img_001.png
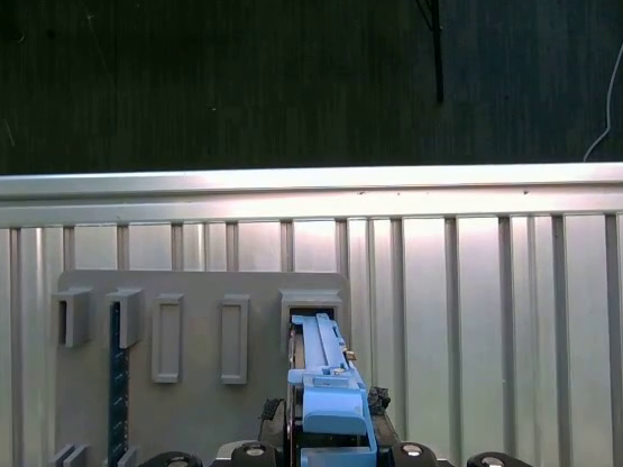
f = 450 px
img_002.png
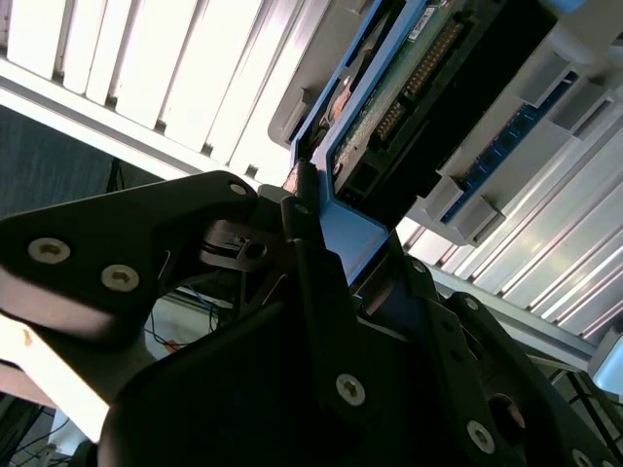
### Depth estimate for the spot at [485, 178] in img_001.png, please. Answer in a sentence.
That's 32.8 centimetres.

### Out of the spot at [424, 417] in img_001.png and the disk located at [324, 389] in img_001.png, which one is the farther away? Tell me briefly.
The spot at [424, 417] in img_001.png, by depth.

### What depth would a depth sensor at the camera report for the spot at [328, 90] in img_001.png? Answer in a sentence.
I'd estimate 115.5 centimetres.

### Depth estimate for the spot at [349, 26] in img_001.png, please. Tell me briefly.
Looks like 115.9 centimetres.

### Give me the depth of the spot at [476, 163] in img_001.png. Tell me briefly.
Estimated at 117.5 centimetres.

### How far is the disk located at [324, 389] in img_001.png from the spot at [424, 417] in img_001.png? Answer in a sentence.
It's about 22.4 centimetres.

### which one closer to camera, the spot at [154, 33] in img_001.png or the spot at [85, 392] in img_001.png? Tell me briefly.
The spot at [85, 392] in img_001.png, it seems.

